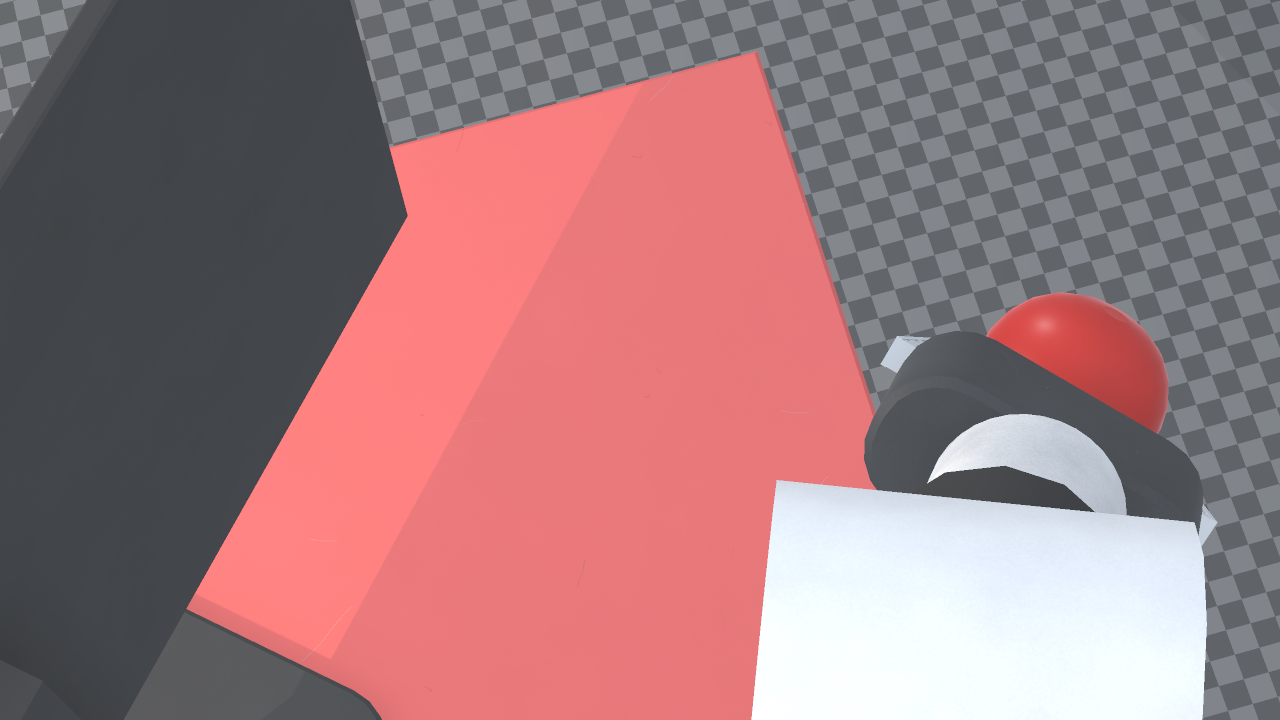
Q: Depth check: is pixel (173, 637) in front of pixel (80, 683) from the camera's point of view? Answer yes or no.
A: no
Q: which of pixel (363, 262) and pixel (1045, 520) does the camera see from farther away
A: That would be pixel (363, 262).
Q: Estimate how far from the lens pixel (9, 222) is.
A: 750 millimeters from the camera.
